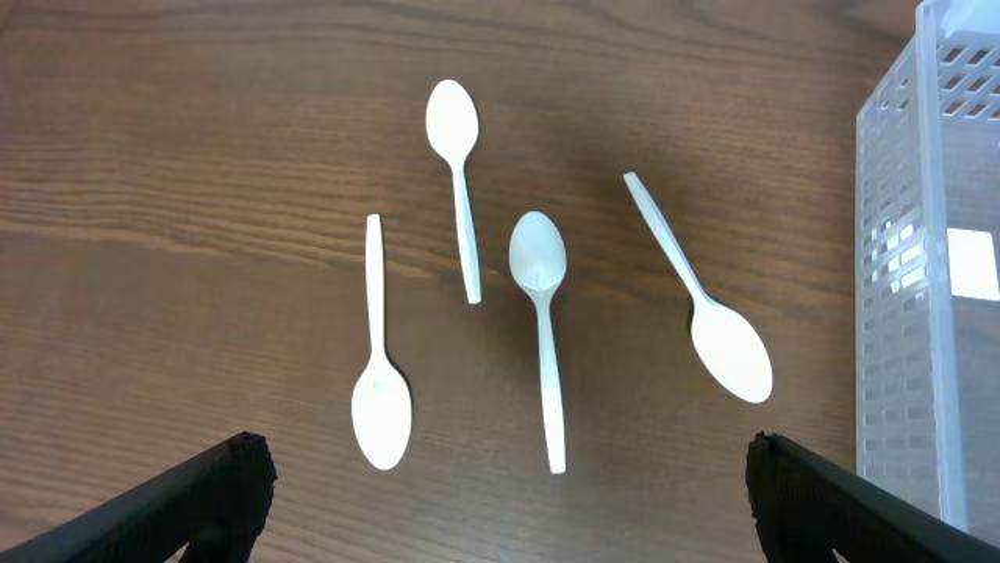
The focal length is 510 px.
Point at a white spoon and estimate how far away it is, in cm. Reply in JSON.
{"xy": [380, 399], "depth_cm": 31.7}
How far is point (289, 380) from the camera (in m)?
0.33
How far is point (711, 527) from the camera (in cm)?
27.8
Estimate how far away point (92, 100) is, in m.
0.43
